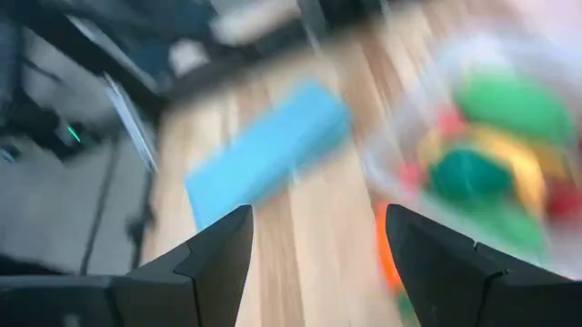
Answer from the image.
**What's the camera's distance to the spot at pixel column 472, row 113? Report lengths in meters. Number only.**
0.266

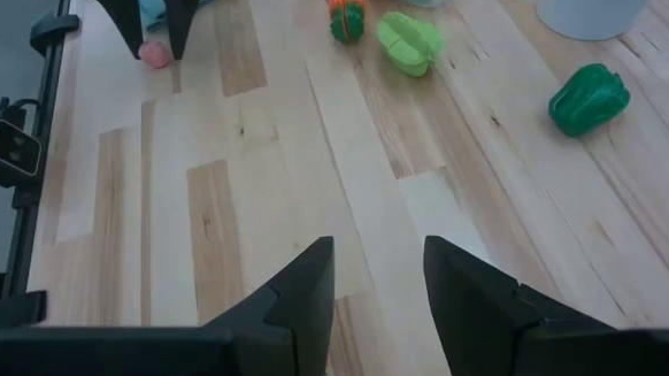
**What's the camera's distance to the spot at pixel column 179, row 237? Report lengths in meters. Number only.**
0.316

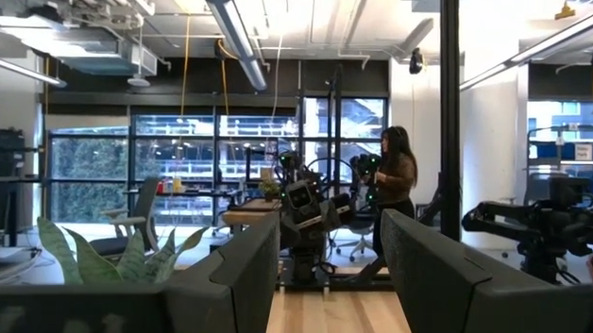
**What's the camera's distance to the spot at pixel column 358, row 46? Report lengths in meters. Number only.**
4.551

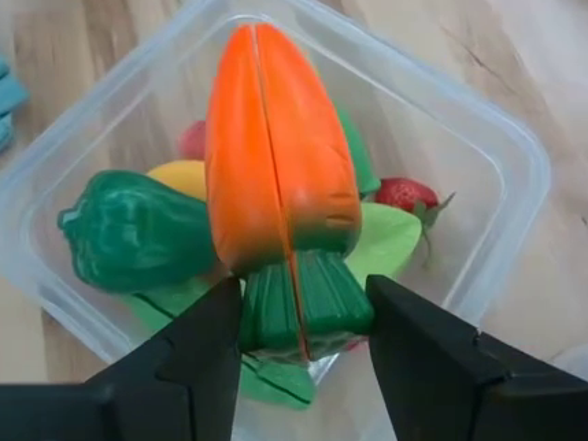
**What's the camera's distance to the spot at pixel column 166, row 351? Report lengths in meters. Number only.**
0.066

